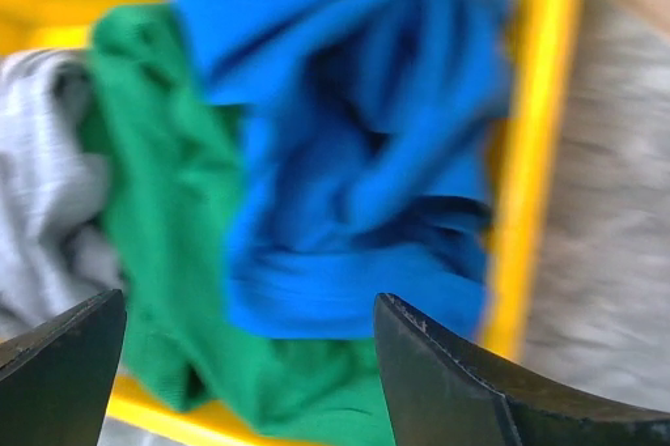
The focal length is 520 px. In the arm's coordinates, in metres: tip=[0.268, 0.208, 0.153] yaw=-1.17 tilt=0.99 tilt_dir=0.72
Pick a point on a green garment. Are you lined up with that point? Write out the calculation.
Green garment: pixel (168, 144)
Going straight down, the gripper lands at: (331, 291)
Offset right in the image ≈ -0.075 m
Offset up in the image ≈ 0.067 m
Image right, in the arm's axes = (cos(yaw), sin(yaw)) = (cos(-1.17), sin(-1.17)) = (0.390, -0.921)
Image up, in the arm's axes = (-sin(yaw), cos(yaw)) = (0.921, 0.390)
Move = offset right × image right + offset up × image up = -0.075 × (0.390, -0.921) + 0.067 × (0.921, 0.390) = (0.032, 0.095) m
Target = tip + move = (0.268, 0.208) + (0.032, 0.095) = (0.300, 0.303) m
Distance to move = √(0.032² + 0.095²) = 0.100 m
Lined up (within 0.02 m)? 0.100 ≥ 0.02, so no
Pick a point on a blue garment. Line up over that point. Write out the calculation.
Blue garment: pixel (365, 67)
Going straight down, the gripper lands at: (331, 291)
Offset right in the image ≈ 0.019 m
Offset up in the image ≈ 0.090 m
Image right, in the arm's axes = (cos(yaw), sin(yaw)) = (cos(-1.17), sin(-1.17)) = (0.390, -0.921)
Image up, in the arm's axes = (-sin(yaw), cos(yaw)) = (0.921, 0.390)
Move = offset right × image right + offset up × image up = 0.019 × (0.390, -0.921) + 0.090 × (0.921, 0.390) = (0.090, 0.018) m
Target = tip + move = (0.268, 0.208) + (0.090, 0.018) = (0.358, 0.226) m
Distance to move = √(0.090² + 0.018²) = 0.092 m
Lined up to begin with (within 0.02 m)? 0.092 ≥ 0.02, so no
